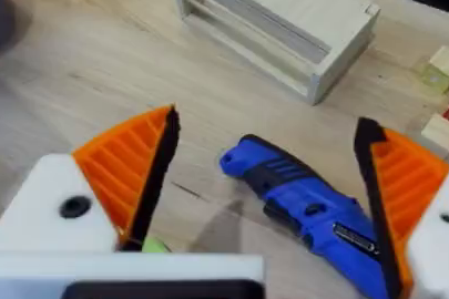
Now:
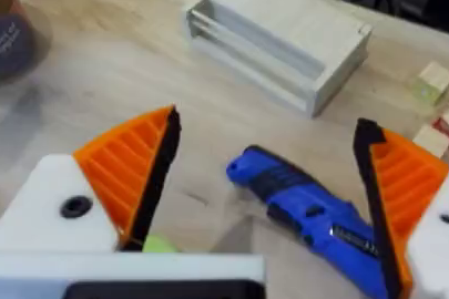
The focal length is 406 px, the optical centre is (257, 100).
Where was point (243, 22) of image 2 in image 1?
[240, 0]
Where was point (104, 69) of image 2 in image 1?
[90, 48]
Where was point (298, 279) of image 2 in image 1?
[296, 279]
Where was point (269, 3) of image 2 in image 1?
out of view
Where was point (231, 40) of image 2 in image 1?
[227, 19]
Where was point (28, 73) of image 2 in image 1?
[5, 52]
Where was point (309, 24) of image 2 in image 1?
[313, 3]
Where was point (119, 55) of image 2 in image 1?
[105, 34]
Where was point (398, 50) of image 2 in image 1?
[407, 33]
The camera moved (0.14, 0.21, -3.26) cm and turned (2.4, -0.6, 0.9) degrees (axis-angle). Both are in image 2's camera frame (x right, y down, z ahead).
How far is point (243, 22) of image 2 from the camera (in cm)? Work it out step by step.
Match in image 1: (240, 0)
Lens distortion: small
With the camera's turn undone = (240, 0) rotated by (-2.4, 0.6, -0.9) degrees = (243, 18)
Parallax in y = 18 − 22 = -4 px, too small to triangulate
Depth ≈ 45.4 cm
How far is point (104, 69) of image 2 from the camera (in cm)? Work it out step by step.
Match in image 1: (90, 48)
Lens distortion: small
With the camera's turn undone = (90, 48) rotated by (-2.4, 0.6, -0.9) degrees = (95, 68)
Parallax in x = 95 − 104 = -9 px, too small to triangulate
Depth ≈ 47.7 cm
